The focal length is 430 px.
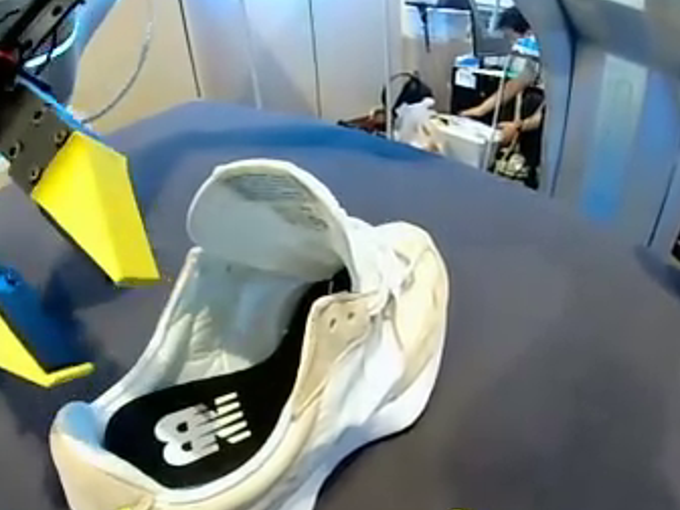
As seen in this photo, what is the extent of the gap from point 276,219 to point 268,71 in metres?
2.39

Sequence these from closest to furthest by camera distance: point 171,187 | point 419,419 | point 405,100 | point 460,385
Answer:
point 419,419, point 460,385, point 171,187, point 405,100

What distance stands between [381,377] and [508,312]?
0.558ft

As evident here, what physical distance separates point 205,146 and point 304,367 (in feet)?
1.98

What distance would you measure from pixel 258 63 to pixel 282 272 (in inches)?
92.26

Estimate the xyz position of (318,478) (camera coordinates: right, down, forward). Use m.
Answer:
(-0.009, 0.110, 0.192)

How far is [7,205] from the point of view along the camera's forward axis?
62.2 cm

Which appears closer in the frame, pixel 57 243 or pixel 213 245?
pixel 213 245

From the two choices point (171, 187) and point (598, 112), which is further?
point (598, 112)

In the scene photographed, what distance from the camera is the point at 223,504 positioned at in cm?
13.0

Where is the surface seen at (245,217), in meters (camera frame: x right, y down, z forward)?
(-0.040, -0.017, 0.180)

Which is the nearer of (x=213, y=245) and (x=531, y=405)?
(x=213, y=245)

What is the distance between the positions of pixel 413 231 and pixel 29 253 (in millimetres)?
471

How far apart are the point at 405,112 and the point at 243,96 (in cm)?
96.0

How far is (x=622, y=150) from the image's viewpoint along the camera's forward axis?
0.62 meters

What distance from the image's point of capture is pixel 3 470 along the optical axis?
0.672ft

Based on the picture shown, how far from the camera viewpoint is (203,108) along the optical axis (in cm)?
91.4

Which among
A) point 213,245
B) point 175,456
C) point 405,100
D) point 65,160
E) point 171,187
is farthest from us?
point 405,100

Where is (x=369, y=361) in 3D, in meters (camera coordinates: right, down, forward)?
(0.014, 0.048, 0.192)

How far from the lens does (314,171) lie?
0.55 meters

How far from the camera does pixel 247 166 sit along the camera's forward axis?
0.15 meters

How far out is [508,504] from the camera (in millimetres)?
196

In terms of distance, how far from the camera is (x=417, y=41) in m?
2.80
